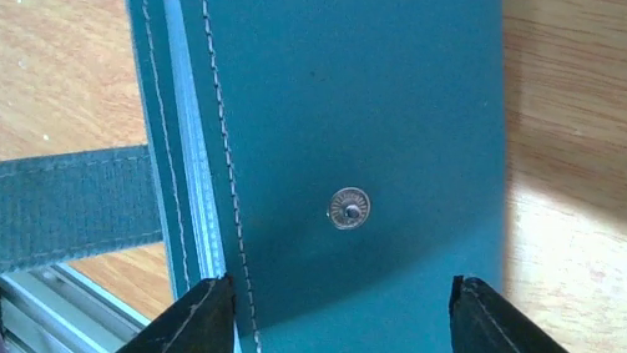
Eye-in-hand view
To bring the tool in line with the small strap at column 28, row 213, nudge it left.
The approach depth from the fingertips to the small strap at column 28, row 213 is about one centimetre.
